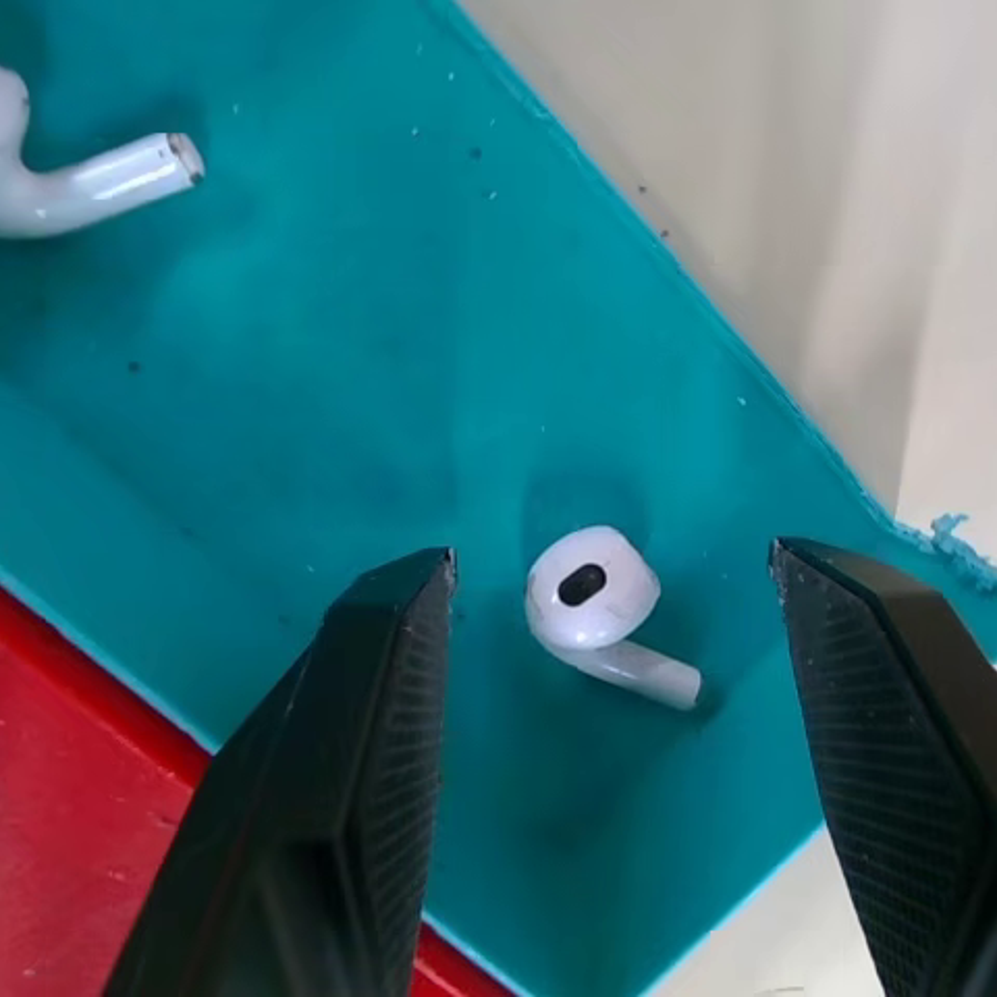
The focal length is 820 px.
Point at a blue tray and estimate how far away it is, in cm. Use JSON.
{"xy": [329, 372], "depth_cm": 11.8}
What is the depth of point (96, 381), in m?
0.111
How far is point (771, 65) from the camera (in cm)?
11.5
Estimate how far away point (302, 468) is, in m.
0.119
